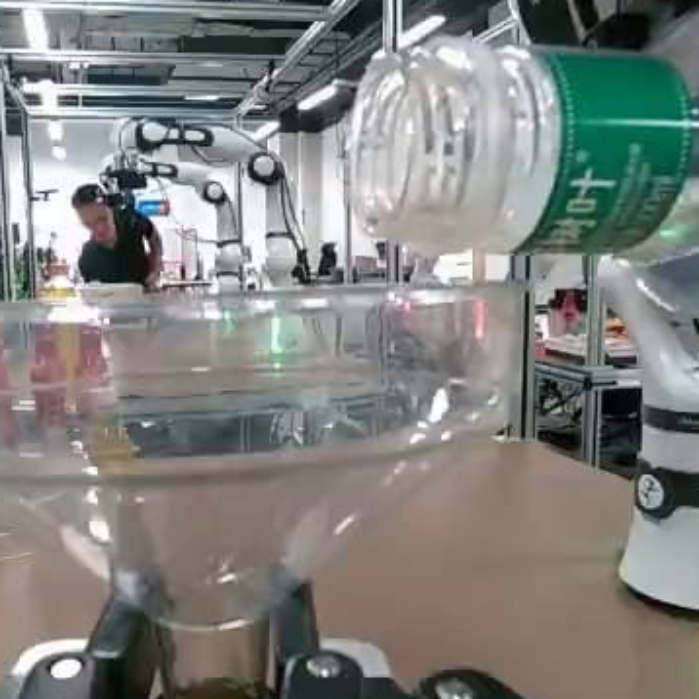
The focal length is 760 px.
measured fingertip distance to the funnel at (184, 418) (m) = 0.069
